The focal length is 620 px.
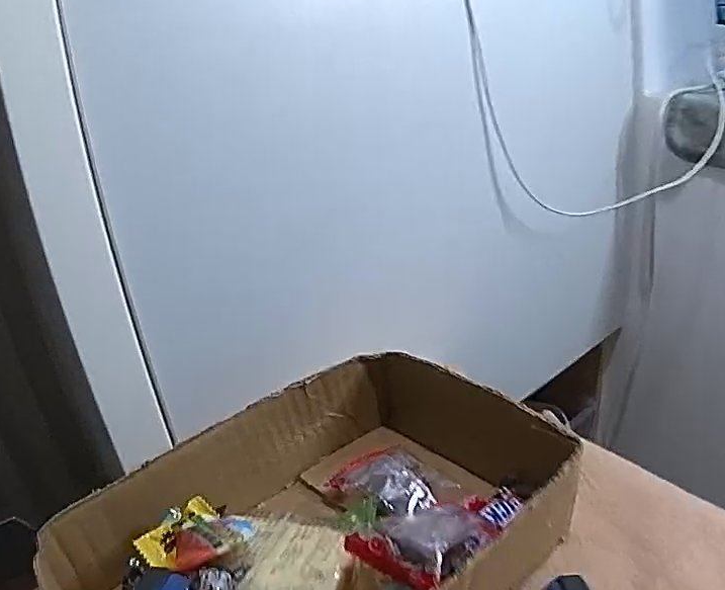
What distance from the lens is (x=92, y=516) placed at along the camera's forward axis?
0.981 ft

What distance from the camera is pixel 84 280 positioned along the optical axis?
318 mm

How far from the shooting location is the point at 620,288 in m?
0.78

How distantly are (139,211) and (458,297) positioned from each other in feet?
0.99

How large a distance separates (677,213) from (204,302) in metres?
0.58

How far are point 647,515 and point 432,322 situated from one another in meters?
0.26

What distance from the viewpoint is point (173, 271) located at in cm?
36.6

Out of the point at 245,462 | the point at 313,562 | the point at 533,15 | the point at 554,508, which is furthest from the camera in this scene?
the point at 533,15

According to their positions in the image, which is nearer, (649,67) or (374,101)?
(374,101)

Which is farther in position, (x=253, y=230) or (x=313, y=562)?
(x=253, y=230)

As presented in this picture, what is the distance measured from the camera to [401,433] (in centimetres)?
42.0

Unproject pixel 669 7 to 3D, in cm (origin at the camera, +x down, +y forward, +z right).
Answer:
(-39.7, 68.7, 39.2)

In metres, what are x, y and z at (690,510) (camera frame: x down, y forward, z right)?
(0.121, 0.322, 0.199)

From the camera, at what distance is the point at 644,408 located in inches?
32.25

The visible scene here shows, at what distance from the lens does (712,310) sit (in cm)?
69.3

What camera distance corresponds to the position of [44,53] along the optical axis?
275mm

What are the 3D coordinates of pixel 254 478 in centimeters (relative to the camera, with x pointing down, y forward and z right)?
(11.1, 36.7, -6.7)

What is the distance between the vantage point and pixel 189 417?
15.56 inches

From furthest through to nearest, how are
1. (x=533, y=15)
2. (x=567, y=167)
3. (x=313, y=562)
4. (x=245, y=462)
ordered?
(x=567, y=167) > (x=533, y=15) > (x=245, y=462) > (x=313, y=562)

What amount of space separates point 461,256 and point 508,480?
239mm

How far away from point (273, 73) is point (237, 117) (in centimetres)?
3.9

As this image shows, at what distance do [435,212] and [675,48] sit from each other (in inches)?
19.54

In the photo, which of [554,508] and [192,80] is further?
[192,80]
